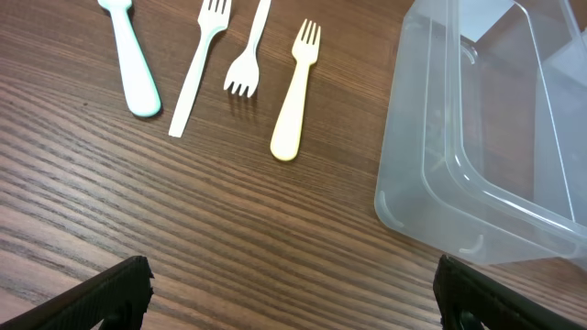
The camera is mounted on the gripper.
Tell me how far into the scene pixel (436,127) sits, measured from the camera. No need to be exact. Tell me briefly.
About 179mm.
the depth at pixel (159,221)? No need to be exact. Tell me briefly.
Depth: 186mm.
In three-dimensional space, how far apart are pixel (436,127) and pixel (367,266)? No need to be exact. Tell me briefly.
About 107mm.
